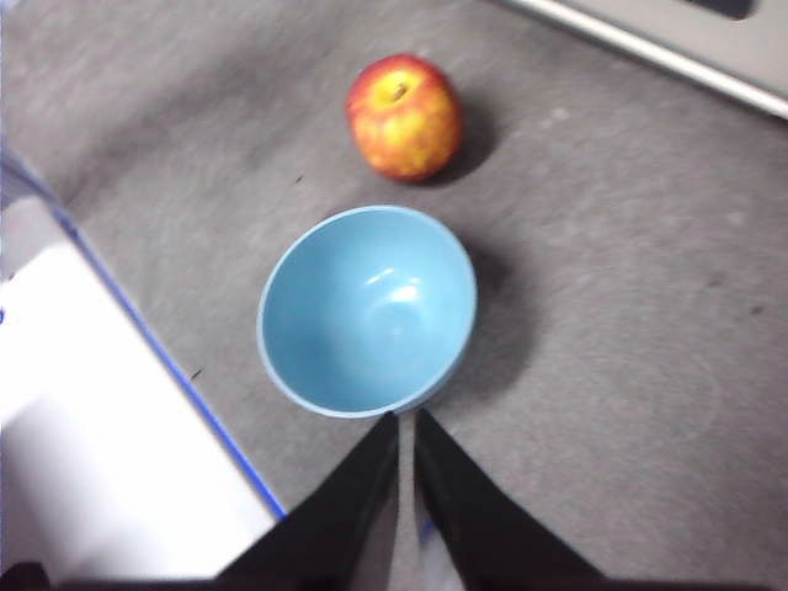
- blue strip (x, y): 185,394
